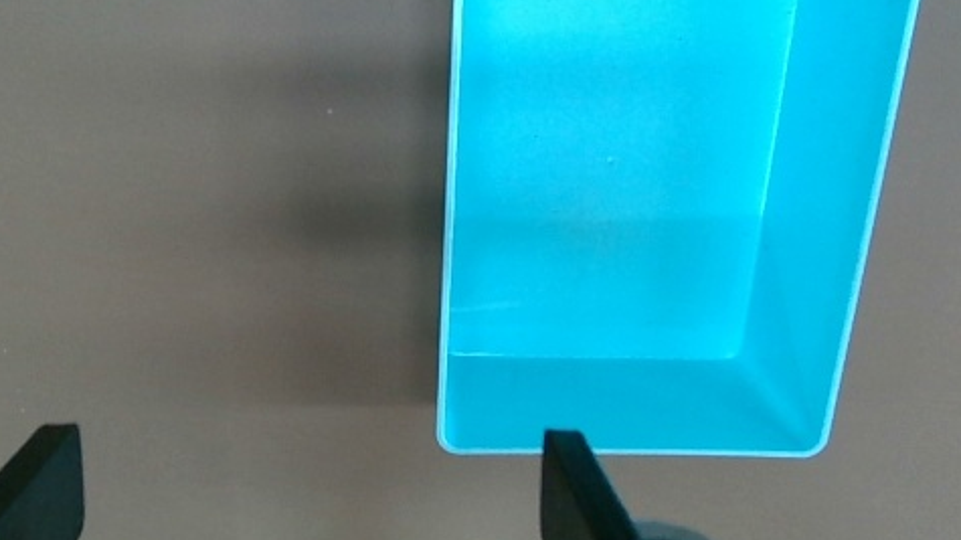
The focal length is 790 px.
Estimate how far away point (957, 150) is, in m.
0.53
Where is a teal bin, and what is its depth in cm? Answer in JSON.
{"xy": [678, 79], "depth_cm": 51.5}
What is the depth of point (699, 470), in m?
0.60
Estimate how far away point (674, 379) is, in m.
0.55
